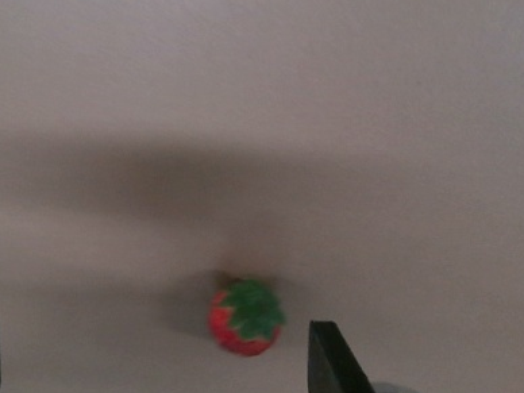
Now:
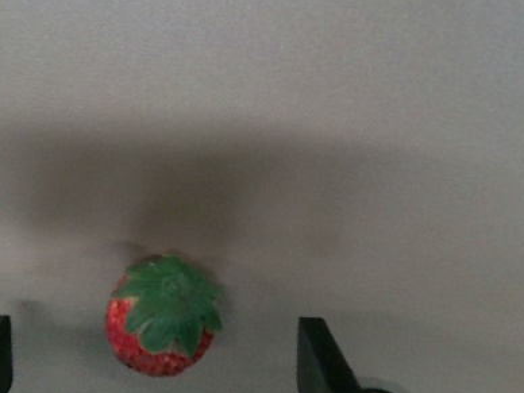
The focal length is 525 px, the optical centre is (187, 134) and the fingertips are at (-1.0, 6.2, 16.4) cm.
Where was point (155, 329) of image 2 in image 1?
[247, 327]
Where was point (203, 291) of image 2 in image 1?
[271, 298]
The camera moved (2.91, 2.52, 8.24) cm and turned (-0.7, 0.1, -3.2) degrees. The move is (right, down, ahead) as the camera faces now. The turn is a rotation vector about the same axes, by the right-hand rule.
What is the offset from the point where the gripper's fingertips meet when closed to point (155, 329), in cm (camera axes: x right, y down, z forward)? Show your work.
In image 1: (247, 327)
Lens distortion: small
With the camera's turn undone = (247, 327) rotated by (0.7, -0.1, 3.2) degrees = (235, 323)
Shift in x = 235 − 155 = 80 px
Pixels from centre = 235 − 187 = 48 px
Depth = (focal length × move right − pixels from centre × move ahead) ÷ shift = (525 × 2.91 − 48 × 8.24) ÷ 80 = (1527.75 − 395.52) ÷ 80 = 1132.23 ÷ 80 = 14.2 cm
Right of the camera = (x − centre x) × depth ÷ focal length = (155 − 187) × 14.2 ÷ 525 = -0.9 cm
Down from the camera = (y − centre y) × depth ÷ focal length = (329 − 134) × 14.2 ÷ 525 = 5.3 cm
Offset = (right, down, depth) − fingertips = (-0.9, 5.3, 14.2) − (-1.0, 6.2, 16.4) = (0.1, -0.9, -2.2) cm
Would the fingertips close on that exact spot? maybe
